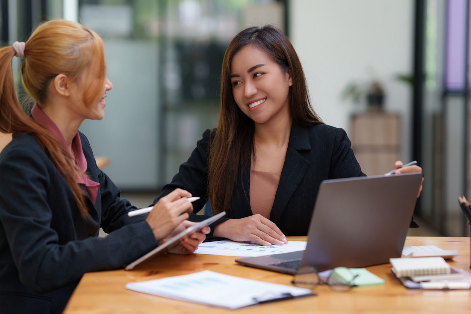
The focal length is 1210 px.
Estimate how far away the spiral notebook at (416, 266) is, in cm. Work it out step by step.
Endpoints: (393, 267), (449, 266)
Real size ≈ 12.3 cm
Apparent size = √((449 − 393)² + (267 − 266)²) = 56 px
Distance from the camera = focal length × real size ÷ apparent size = 1210 × 12.3 ÷ 56 = 265.8 cm
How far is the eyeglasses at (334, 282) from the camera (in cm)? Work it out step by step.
Endpoints: (291, 281), (355, 284)
Real size ≈ 13.8 cm
Apparent size = √((355 − 291)² + (284 − 281)²) = 64 px
Distance from the camera = focal length × real size ÷ apparent size = 1210 × 13.8 ÷ 64 = 260.9 cm
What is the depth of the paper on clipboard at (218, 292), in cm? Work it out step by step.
Endpoints: (126, 285), (311, 295)
Real size ≈ 39.5 cm
Apparent size = √((311 − 126)² + (295 − 285)²) = 185 px
Distance from the camera = focal length × real size ÷ apparent size = 1210 × 39.5 ÷ 185 = 258.4 cm
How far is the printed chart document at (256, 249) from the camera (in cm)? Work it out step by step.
Endpoints: (197, 248), (304, 249)
Real size ≈ 26.4 cm
Apparent size = √((304 − 197)² + (249 − 248)²) = 107 px
Distance from the camera = focal length × real size ÷ apparent size = 1210 × 26.4 ÷ 107 = 298.5 cm
